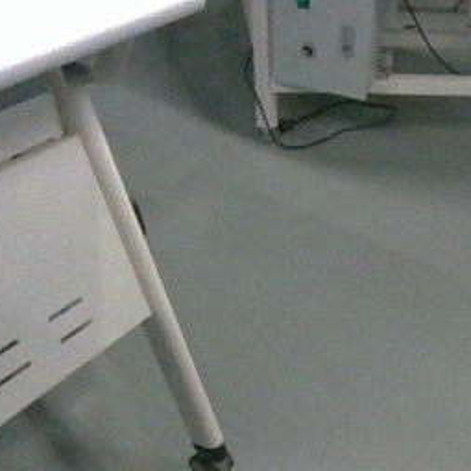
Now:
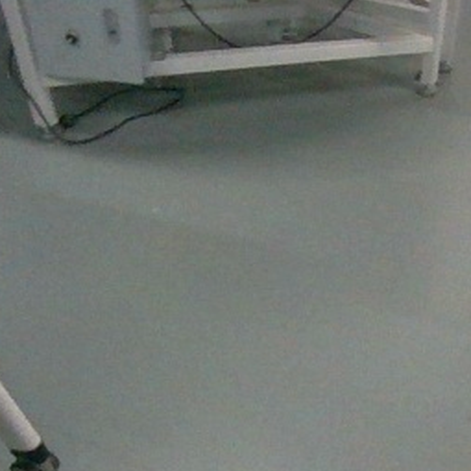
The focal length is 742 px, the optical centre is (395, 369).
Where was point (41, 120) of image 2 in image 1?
[263, 122]
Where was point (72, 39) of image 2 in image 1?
[309, 51]
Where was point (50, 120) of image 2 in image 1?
[271, 123]
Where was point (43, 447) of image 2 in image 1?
[223, 447]
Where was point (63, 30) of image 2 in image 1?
[302, 41]
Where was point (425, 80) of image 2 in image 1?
out of view
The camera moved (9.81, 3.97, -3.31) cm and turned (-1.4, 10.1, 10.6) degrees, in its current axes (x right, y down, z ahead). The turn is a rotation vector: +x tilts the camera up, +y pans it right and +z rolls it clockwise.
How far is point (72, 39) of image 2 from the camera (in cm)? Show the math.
In image 1: (309, 51)
Lens distortion: small
Corrected for the turn = (309, 51) rotated by (1.4, -10.1, -10.6) degrees = (108, 50)
Shift in x = 108 - 72 = 36 px
Pixels from centre = 108 - 395 = -287 px
Depth = (focal length * move right - pixels from centre * move ahead) / shift = (742 * 9.81 - (-287) * (-3.31)) / 36 = (7279.02 - 949.97) / 36 = 6329.05 / 36 = 175.8 cm
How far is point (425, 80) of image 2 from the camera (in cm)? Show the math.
In image 1: out of view, so can't triangulate
Depth ~ 228.8 cm
